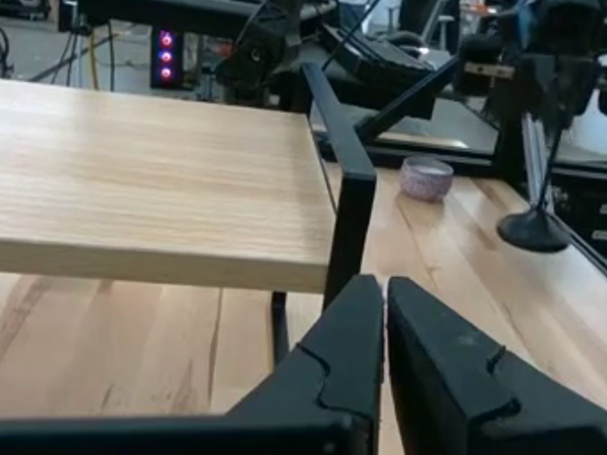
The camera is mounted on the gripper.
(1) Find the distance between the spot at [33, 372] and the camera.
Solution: ~338 millimetres.
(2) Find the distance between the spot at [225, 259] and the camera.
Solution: ~188 millimetres.
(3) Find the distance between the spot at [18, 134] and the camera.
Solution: ~261 millimetres.
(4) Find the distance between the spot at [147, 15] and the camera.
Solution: ~1026 millimetres.
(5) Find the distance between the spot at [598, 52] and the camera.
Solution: ~539 millimetres.
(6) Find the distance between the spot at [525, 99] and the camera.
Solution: ~558 millimetres.
